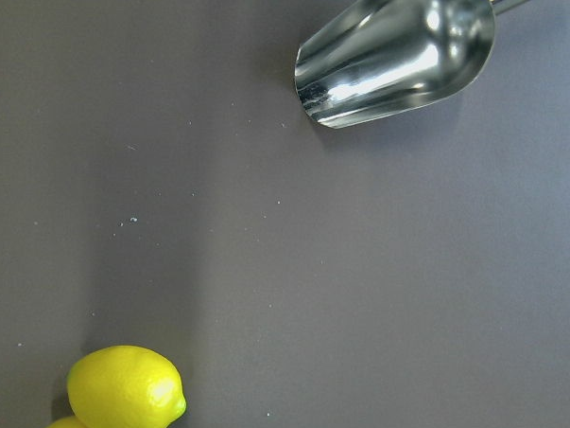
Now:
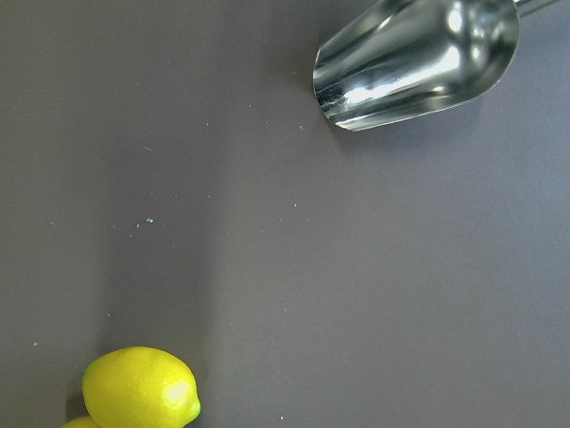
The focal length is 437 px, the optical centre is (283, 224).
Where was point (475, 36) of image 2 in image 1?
[453, 34]
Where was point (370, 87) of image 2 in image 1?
[351, 85]
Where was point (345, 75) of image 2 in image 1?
[326, 72]
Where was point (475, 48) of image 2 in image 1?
[454, 46]
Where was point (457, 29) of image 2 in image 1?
[435, 27]
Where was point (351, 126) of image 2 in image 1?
[332, 123]
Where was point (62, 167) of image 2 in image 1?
[45, 166]
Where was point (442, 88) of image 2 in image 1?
[422, 85]
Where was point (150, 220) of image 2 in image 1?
[134, 218]
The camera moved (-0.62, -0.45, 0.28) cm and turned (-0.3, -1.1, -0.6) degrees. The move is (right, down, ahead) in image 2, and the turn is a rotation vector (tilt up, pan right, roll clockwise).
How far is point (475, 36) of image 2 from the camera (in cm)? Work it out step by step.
Match in image 1: (453, 34)
Lens distortion: small
Corrected for the turn = (453, 34) rotated by (0.3, 1.1, 0.6) degrees = (465, 32)
Shift in x = 465 − 475 = -10 px
Pixels from centre = 465 − 283 = 182 px
Depth = (focal length × move right − pixels from centre × move ahead) ÷ shift = (437 × (-0.62) − 182 × 0.28) ÷ (-10) = (-270.94 − 50.96) ÷ (-10) = -321.9 ÷ (-10) = 32.2 cm
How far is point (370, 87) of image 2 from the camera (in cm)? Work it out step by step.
Match in image 1: (351, 85)
Lens distortion: small
Corrected for the turn = (351, 85) rotated by (0.3, 1.1, 0.6) degrees = (361, 83)
Shift in x = 361 − 370 = -9 px, too small to triangulate
Estimated depth ≈ 33.4 cm
